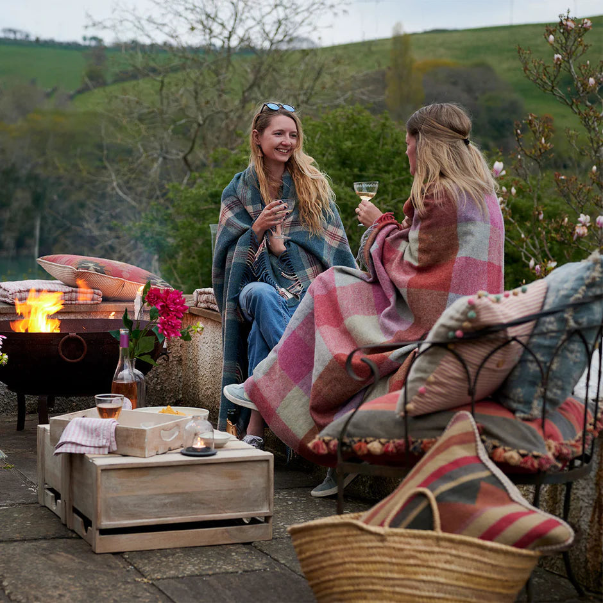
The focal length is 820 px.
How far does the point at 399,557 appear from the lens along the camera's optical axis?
1795 mm

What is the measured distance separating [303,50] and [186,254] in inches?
222

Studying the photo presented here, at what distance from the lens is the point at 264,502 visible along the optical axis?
2832 millimetres

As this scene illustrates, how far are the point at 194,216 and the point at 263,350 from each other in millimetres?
5805

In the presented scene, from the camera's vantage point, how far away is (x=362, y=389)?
299cm

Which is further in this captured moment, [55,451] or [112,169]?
[112,169]

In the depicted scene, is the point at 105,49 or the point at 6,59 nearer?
the point at 105,49

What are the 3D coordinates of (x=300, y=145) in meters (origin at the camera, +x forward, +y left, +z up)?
(4.39, 0.01, 0.83)

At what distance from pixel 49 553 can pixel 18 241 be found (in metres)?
19.1

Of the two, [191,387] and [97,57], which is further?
[97,57]

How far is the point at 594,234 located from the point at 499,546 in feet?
15.1

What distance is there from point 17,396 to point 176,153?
32.5ft

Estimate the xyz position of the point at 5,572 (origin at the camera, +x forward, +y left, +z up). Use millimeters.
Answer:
(2461, 884, -809)

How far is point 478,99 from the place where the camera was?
79.0 feet

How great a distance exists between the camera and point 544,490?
2.57m

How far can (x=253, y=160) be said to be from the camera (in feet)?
14.4

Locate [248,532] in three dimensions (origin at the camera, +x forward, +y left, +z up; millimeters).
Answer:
(2805, 180, -785)

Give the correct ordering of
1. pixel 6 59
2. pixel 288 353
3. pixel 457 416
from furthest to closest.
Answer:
pixel 6 59
pixel 288 353
pixel 457 416

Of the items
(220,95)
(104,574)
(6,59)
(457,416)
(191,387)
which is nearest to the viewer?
(457,416)

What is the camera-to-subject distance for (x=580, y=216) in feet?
17.3

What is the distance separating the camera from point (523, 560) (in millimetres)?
1795

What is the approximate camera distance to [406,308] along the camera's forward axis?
3.08 m

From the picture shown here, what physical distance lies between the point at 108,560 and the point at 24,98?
23.2 metres
